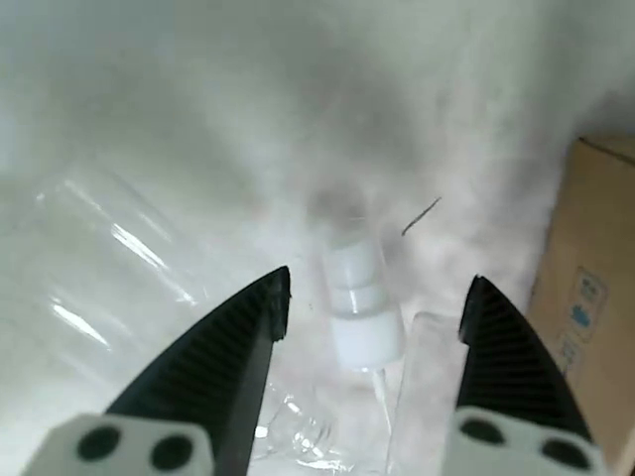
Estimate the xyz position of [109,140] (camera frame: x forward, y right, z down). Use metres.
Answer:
(0.132, -0.064, -0.029)

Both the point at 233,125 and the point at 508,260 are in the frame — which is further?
the point at 508,260

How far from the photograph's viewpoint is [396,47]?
0.424 feet

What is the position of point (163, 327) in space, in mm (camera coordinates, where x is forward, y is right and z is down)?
(159, -58, 32)

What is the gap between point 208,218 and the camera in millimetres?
144

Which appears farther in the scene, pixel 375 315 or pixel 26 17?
pixel 375 315

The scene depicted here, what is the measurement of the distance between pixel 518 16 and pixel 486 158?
0.042 meters

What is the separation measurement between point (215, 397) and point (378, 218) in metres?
0.084

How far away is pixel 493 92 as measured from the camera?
0.451 feet

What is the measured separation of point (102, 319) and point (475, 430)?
0.428 ft

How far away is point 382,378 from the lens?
18.0 centimetres

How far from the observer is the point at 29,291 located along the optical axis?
149mm

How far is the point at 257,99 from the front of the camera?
0.429 feet

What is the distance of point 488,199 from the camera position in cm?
15.4

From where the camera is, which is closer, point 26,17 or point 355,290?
point 26,17

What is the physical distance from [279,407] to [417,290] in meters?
0.072

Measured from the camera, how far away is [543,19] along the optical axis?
0.130 meters

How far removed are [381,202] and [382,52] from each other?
4.6 centimetres

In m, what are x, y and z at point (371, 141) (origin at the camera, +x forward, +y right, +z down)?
(0.139, 0.014, -0.030)

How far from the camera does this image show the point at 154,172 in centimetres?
13.7

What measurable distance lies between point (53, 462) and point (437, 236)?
12.5cm
